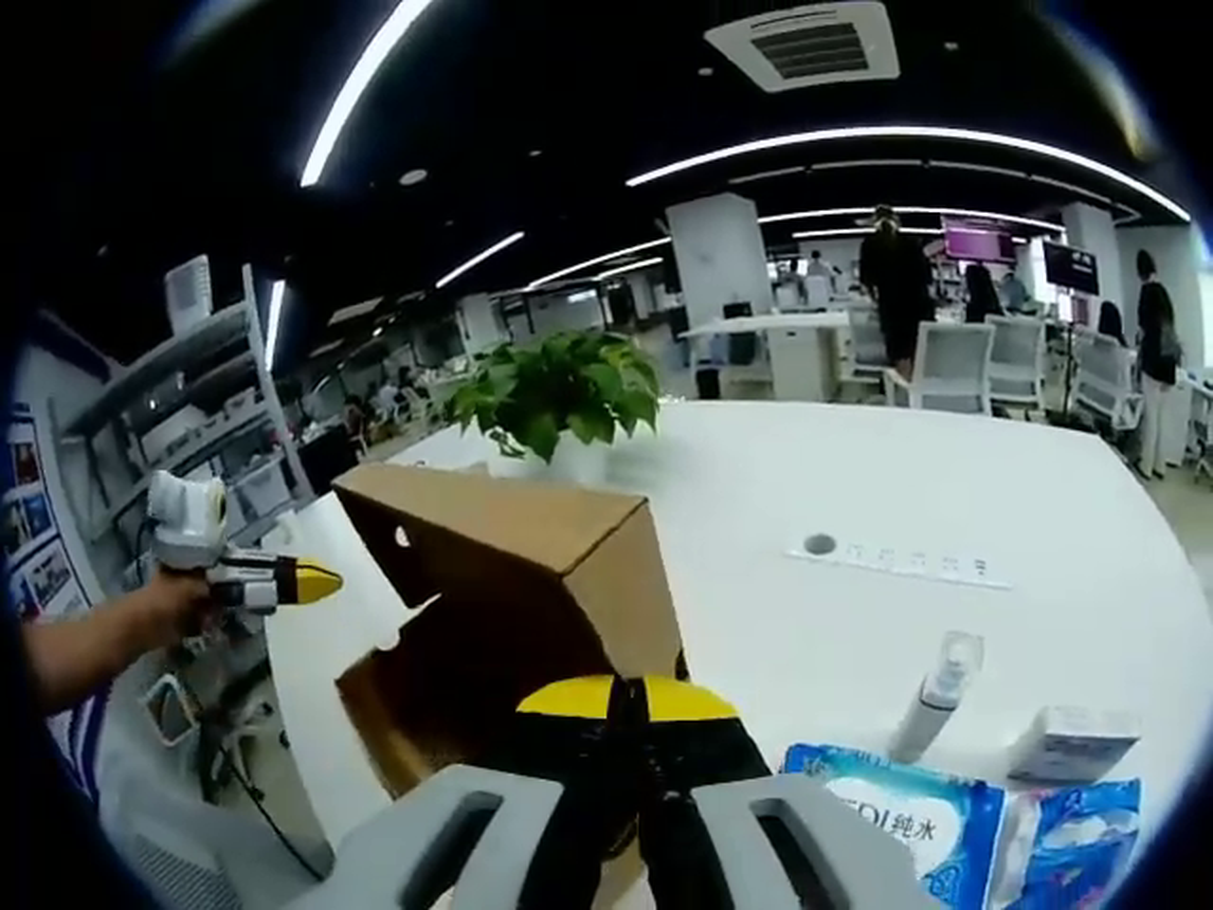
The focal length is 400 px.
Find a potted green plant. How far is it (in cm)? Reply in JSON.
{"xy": [554, 402], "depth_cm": 62.3}
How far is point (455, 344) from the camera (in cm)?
557.2
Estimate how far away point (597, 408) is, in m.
0.634
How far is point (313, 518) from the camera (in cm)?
102.3
